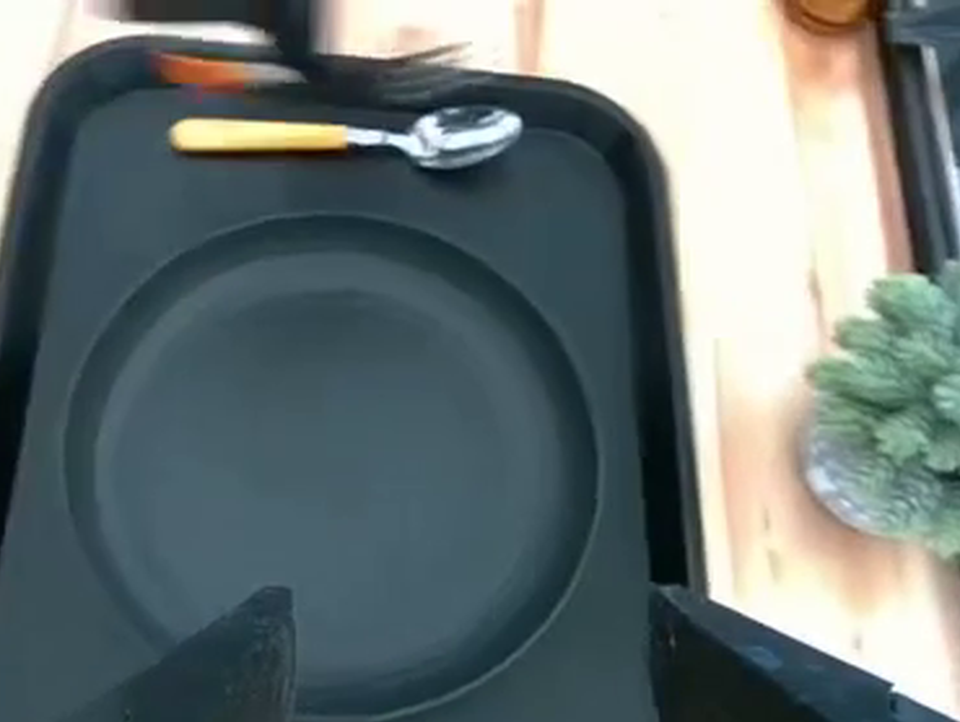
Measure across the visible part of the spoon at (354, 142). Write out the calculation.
Actual span ≈ 19.6 cm
Endpoints: (175, 149), (517, 136)
Span in pixels = √((517 − 175)² + (149 − 136)²) = 342 px
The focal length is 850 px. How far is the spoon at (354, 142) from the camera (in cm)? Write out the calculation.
Depth = focal length × actual span / span in pixels = 850 × 19.6 / 342 = 48.7 cm
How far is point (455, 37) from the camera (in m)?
0.53
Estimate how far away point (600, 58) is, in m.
0.54
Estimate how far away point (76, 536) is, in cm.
36.9
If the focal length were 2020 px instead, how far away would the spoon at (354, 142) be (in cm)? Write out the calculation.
Depth = focal length × actual span / span in pixels = 2020 × 19.6 / 342 = 115.8 cm
